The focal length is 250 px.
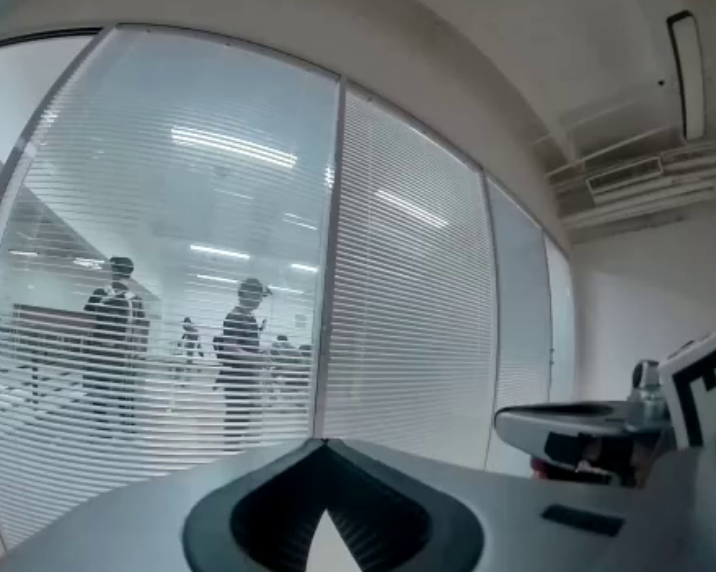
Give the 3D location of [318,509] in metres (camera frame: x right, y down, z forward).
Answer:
(-0.014, 0.096, 0.079)

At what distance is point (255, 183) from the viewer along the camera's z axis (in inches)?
27.86

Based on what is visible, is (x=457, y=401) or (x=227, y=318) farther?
(x=457, y=401)

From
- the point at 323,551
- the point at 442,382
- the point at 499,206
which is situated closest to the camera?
the point at 323,551

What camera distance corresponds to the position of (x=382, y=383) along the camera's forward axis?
0.822 meters

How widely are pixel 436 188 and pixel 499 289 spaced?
2.231 feet

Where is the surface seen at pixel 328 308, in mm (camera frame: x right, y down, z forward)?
(-90, 70, 756)

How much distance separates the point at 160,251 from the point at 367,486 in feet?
2.319

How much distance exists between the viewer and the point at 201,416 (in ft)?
1.641

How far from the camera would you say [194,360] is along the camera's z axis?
0.525 m

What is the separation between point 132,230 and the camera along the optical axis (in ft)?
1.602

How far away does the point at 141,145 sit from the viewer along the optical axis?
521mm

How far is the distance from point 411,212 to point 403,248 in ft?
0.622

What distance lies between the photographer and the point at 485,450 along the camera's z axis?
1.117 meters

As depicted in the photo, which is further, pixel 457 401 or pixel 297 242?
pixel 457 401

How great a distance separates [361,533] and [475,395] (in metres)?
1.278

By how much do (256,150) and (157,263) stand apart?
18.68 inches

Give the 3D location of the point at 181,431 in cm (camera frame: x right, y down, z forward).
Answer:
(-44.9, 36.5, 46.2)

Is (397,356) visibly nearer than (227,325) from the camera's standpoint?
No

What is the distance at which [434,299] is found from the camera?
1.045m

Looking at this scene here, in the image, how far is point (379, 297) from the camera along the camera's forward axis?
0.882m

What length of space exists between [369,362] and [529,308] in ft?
4.630

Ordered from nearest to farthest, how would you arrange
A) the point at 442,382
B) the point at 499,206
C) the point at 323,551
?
the point at 323,551 < the point at 442,382 < the point at 499,206
